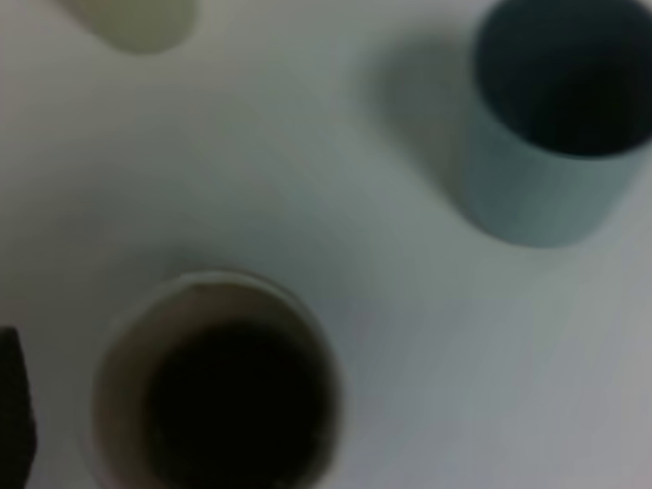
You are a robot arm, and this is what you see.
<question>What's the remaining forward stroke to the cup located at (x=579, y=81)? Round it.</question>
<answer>It's 21 cm.</answer>
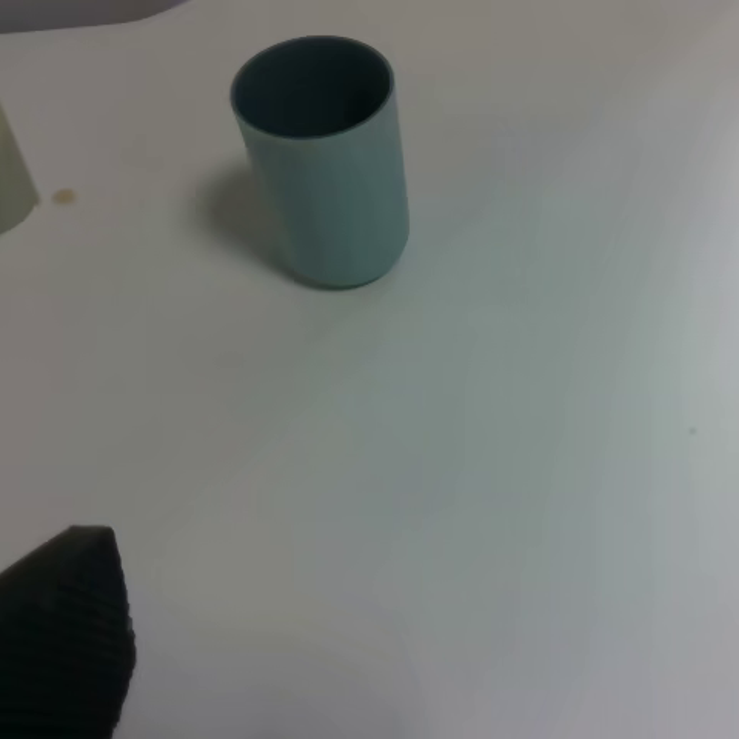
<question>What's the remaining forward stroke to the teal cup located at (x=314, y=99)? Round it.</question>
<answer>It's 35 cm.</answer>
